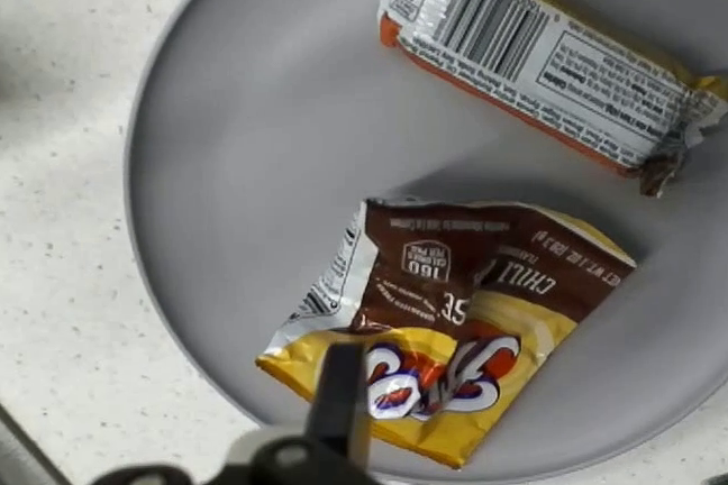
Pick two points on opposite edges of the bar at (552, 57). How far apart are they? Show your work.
Actual size ≈ 3.7 cm
Edge pixels: (518, 117), (575, 18)
Size in the image = √((575 - 518)² + (117 - 18)²) = 114 px
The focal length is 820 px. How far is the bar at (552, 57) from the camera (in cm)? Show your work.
Depth = focal length × actual size / size in the image = 820 × 3.7 / 114 = 26.6 cm
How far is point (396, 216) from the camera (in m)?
0.279
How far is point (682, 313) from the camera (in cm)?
35.2
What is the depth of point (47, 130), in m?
0.320
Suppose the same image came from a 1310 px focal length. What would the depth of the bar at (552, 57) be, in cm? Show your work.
Depth = focal length × actual size / size in the image = 1310 × 3.7 / 114 = 42.5 cm
